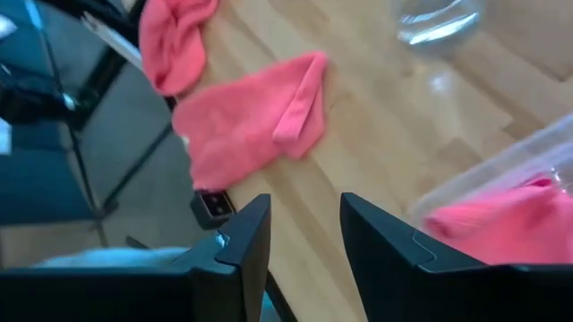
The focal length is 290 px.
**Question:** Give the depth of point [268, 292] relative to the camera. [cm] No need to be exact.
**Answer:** 38

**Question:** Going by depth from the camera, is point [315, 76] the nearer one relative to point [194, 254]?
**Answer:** No

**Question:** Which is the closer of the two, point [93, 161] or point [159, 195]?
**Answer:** point [159, 195]

